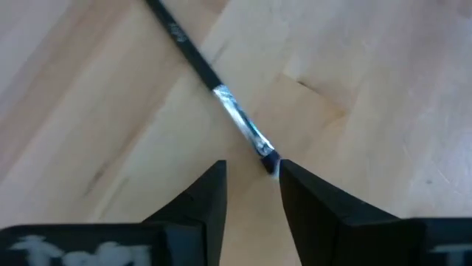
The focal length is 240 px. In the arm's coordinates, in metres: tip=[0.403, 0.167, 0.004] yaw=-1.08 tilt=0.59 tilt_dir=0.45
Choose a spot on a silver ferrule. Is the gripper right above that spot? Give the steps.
Silver ferrule: at (262, 146)
Going straight down, the gripper lands at: (255, 172)
Error right in the image ≈ 0.003 m
Error up in the image ≈ 0.013 m
Image right, in the arm's axes = (cos(yaw), sin(yaw)) = (cos(-1.08), sin(-1.08)) = (0.471, -0.882)
Image up, in the arm's axes = (-sin(yaw), cos(yaw)) = (0.882, 0.471)
Move = error right * image right + error up * image up = 0.003 * (0.471, -0.882) + 0.013 * (0.882, 0.471) = (0.013, 0.003) m
Goal = tip + move = (0.403, 0.167) + (0.013, 0.003) = (0.416, 0.170) m
Length of the move = sqrt(0.013^2 + 0.003^2) = 0.013 m
Lined up (within 0.02 m)? 0.013 < 0.02, so yes
